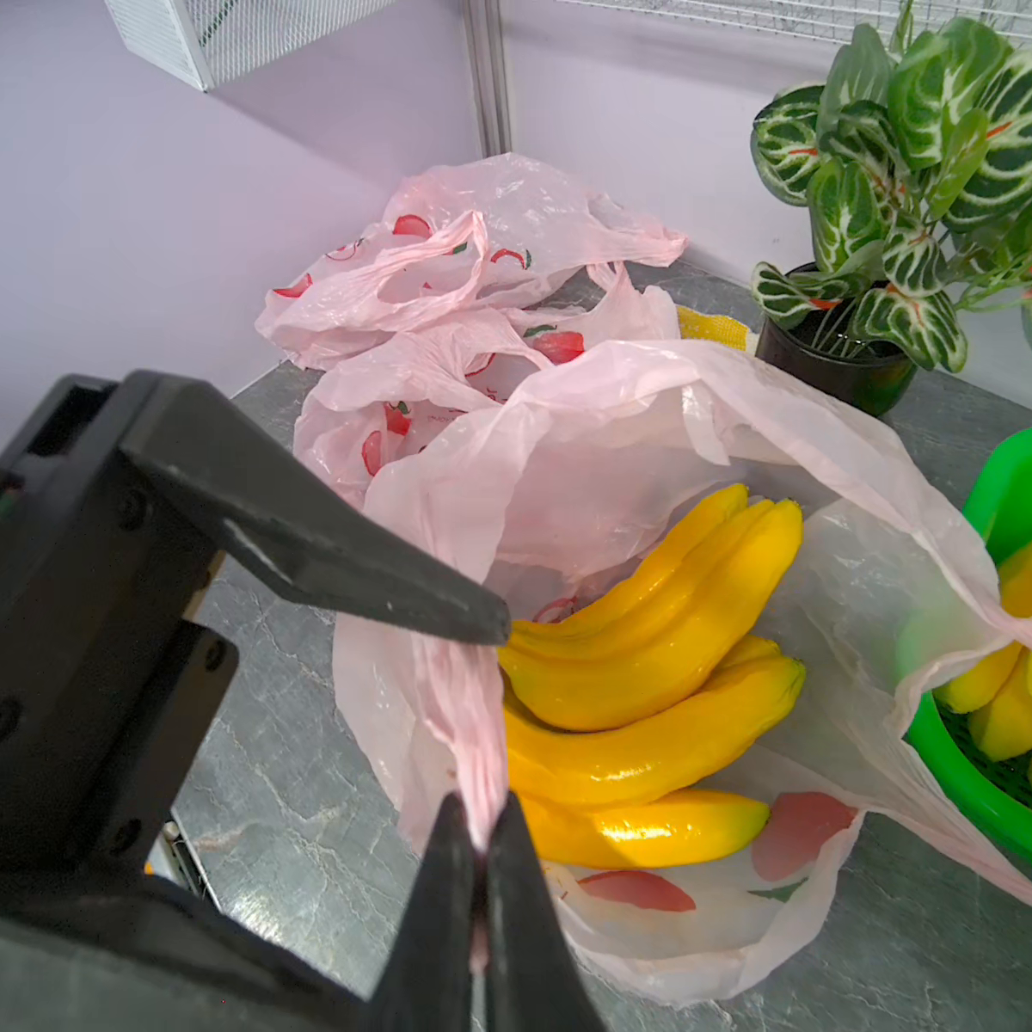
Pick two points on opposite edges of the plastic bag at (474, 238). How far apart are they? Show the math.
Physical size ≈ 39.5 cm
Opposite edges: (266, 303), (608, 198)
Apparent size = √((608 - 266)² + (303 - 198)²) = 358 px
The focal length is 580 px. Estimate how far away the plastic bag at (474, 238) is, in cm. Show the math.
Depth = focal length × physical size / apparent size = 580 × 39.5 / 358 = 64.0 cm
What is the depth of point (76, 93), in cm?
48.1
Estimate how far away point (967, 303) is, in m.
0.284
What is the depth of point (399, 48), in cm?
65.8
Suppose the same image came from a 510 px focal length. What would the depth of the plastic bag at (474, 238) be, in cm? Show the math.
Depth = focal length × physical size / apparent size = 510 × 39.5 / 358 = 56.3 cm
